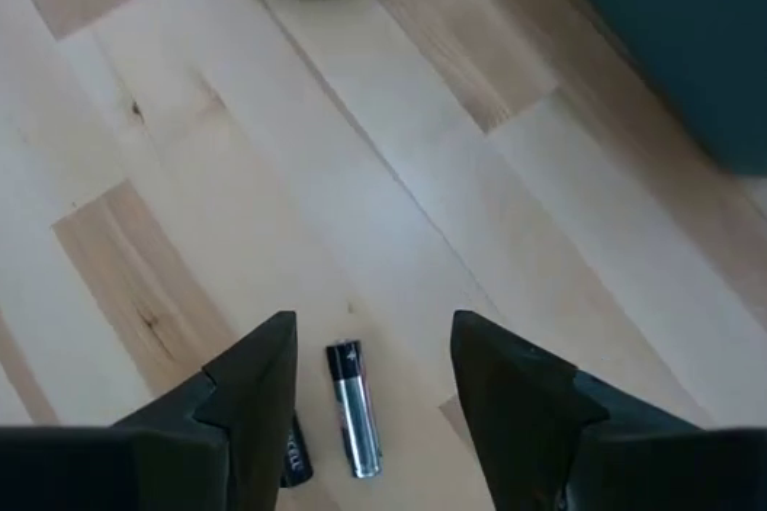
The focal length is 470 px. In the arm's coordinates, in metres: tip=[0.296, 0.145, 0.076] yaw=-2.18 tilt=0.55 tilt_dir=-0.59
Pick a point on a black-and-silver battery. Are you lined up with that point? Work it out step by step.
Black-and-silver battery: at (343, 353)
Where the gripper would land: (357, 336)
Error right in the image ≈ -0.006 m
Error up in the image ≈ -0.007 m
Image right, in the arm's axes = (cos(yaw), sin(yaw)) = (cos(-2.18), sin(-2.18)) = (-0.572, -0.820)
Image up, in the arm's axes = (-sin(yaw), cos(yaw)) = (0.820, -0.572)
Move = error right * image right + error up * image up = -0.006 * (-0.572, -0.820) + (-0.007) * (0.820, -0.572) = (-0.002, 0.009) m
New position = tip + move = (0.296, 0.145) + (-0.002, 0.009) = (0.294, 0.154) m
Length of the move = sqrt((-0.002)^2 + 0.009^2) = 0.009 m
Lined up (within 0.02 m)? 0.009 < 0.02, so yes
